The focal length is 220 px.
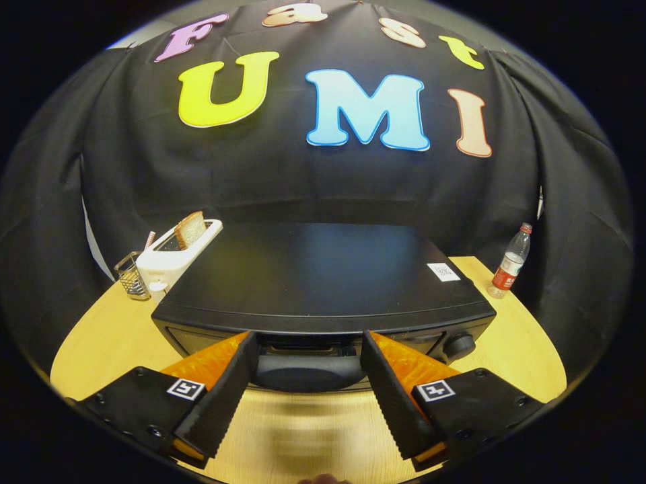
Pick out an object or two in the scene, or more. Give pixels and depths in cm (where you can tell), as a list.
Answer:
- white pop-up toaster (175, 259): 27.0 cm
- pale wooden table (101, 343)
- bread slice (190, 229): 35.2 cm
- black box-shaped toaster oven (320, 279): 19.8 cm

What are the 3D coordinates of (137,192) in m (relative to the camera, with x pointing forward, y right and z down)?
(0.474, -0.583, -0.185)

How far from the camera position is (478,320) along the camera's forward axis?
144 millimetres

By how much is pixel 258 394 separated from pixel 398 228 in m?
0.35

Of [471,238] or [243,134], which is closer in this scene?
[243,134]

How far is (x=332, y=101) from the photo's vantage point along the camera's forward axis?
1.475 ft

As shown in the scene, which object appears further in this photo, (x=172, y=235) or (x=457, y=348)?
(x=172, y=235)

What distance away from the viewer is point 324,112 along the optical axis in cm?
46.3

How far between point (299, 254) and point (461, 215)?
2.062 feet

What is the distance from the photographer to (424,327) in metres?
0.14

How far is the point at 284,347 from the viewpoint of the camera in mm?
141

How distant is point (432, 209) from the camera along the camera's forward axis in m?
0.60

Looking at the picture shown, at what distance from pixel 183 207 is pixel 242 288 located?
0.50 metres

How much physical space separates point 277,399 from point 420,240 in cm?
32.4

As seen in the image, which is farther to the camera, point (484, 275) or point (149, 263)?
point (484, 275)

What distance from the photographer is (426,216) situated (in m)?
0.61

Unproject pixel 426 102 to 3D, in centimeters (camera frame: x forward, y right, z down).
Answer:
(45.1, 31.4, -47.8)

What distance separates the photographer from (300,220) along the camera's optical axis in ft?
1.90
